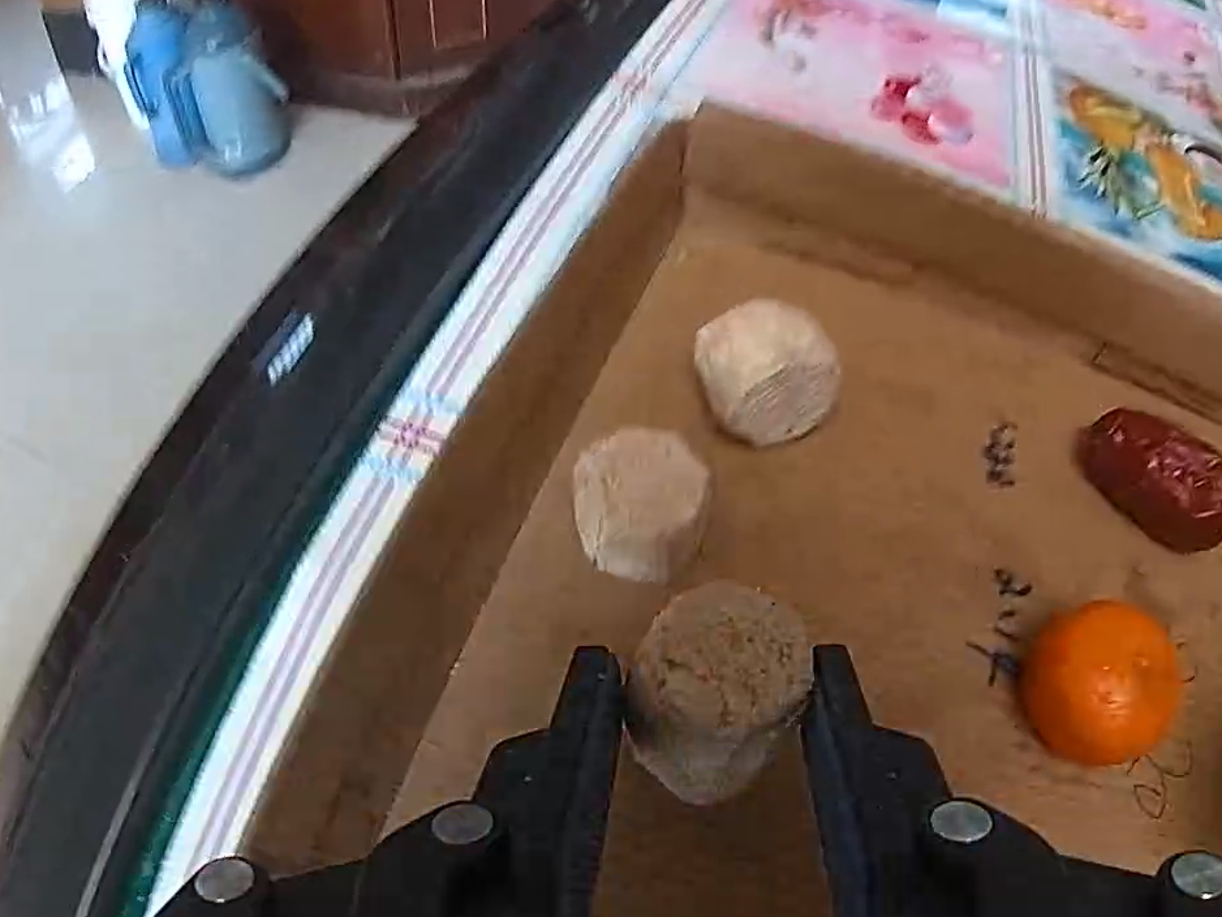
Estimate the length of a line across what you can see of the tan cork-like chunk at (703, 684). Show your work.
Physical size: about 2.4 cm
Edge pixels: (637, 645), (784, 733)
Size in pixels = sqrt((784 - 637)^2 + (733 - 645)^2) = 171 px
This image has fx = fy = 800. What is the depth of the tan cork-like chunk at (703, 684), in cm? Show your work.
Depth = focal length * physical size / size in pixels = 800 * 2.4 / 171 = 11.2 cm
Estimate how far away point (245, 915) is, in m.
0.059
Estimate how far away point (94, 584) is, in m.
0.148
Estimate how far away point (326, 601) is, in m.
0.152
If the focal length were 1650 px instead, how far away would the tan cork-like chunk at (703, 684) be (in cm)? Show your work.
Depth = focal length * physical size / size in pixels = 1650 * 2.4 / 171 = 23.2 cm
